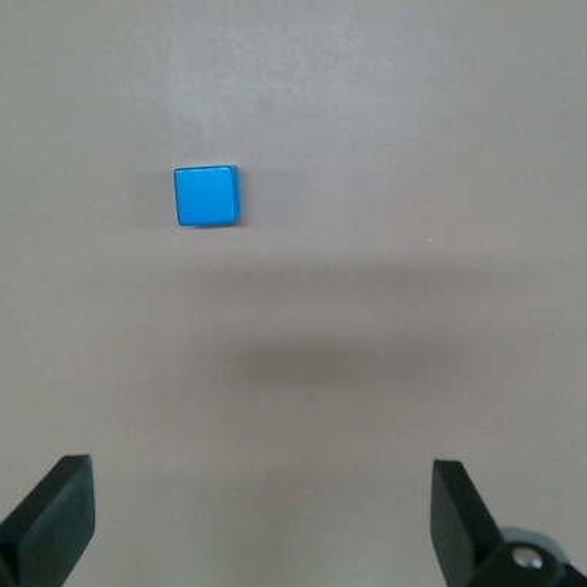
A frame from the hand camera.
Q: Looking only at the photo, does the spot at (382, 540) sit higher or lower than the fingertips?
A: Lower.
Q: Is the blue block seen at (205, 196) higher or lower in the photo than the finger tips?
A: Higher.
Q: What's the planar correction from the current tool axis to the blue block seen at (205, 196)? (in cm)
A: Left: 7.2 centimetres and up: 7.7 centimetres.
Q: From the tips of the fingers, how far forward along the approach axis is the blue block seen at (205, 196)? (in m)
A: 0.346 metres.
